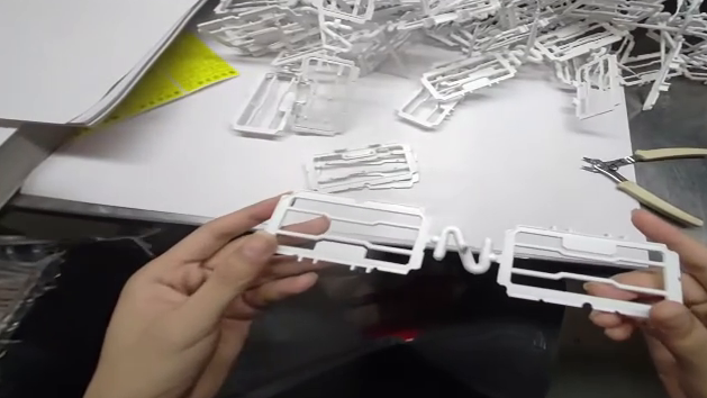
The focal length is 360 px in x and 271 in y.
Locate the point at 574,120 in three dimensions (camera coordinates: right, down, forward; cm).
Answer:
(21.6, -9.9, 30.4)

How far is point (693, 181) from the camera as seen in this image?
285 millimetres

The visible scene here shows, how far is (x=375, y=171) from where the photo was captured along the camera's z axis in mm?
312

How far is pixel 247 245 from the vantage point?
21.5 centimetres

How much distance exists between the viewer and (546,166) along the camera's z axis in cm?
29.7

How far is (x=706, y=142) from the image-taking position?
0.964 feet

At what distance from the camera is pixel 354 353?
493 millimetres

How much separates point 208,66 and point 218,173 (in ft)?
0.478

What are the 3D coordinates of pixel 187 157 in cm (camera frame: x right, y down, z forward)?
(-13.2, -4.9, 33.6)

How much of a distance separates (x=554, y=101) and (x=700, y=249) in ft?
0.744

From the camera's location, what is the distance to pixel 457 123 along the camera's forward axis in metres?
0.314

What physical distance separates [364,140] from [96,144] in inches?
8.50

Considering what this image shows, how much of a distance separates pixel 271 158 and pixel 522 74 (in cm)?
27.1

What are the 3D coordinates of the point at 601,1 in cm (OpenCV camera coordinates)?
(22.3, -23.8, 24.6)

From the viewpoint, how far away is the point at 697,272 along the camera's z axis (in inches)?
6.55

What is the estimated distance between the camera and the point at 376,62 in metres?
0.333
